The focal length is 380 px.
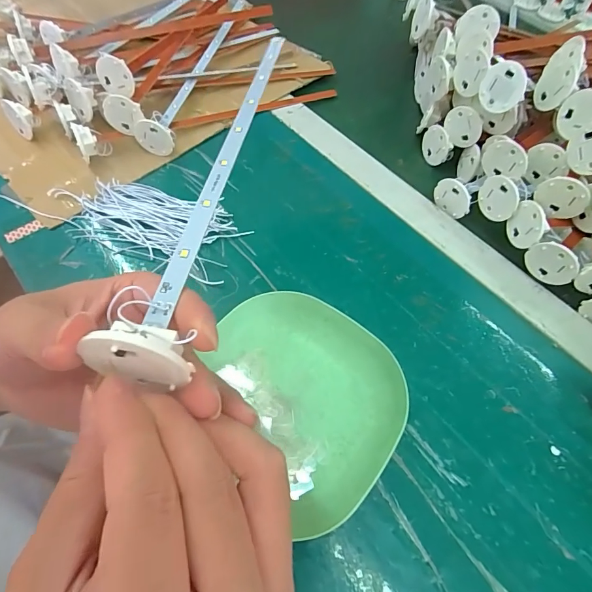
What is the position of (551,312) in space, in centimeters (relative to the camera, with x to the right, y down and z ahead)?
(21.4, 1.3, 32.2)

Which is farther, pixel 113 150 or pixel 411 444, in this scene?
pixel 113 150

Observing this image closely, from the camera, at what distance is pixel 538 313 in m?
0.319

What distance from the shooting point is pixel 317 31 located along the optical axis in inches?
25.09

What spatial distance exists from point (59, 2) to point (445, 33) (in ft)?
1.755

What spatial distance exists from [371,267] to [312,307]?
7.8 centimetres

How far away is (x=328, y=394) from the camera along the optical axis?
0.277m

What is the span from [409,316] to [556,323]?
0.123 m

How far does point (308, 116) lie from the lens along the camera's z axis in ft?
1.446

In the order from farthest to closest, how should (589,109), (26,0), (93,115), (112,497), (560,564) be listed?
(26,0), (93,115), (589,109), (560,564), (112,497)

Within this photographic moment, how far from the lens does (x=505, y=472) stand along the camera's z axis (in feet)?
0.844

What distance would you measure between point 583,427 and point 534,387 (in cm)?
3.9

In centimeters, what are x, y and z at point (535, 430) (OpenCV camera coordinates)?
(17.0, 9.5, 27.2)

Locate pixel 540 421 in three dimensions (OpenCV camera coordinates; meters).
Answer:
(0.175, 0.090, 0.275)

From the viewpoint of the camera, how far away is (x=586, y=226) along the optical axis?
32.4cm

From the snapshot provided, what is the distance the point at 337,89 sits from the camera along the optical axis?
47.5cm

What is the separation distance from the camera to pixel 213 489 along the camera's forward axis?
4.40 inches

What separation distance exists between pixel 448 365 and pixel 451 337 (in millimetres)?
25

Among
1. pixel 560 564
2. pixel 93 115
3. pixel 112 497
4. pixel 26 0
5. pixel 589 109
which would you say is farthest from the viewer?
pixel 26 0

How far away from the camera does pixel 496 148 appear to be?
340 millimetres

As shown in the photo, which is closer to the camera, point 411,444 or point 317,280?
point 411,444

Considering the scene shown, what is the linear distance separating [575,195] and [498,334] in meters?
0.128

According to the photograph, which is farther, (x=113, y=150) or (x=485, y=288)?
(x=113, y=150)
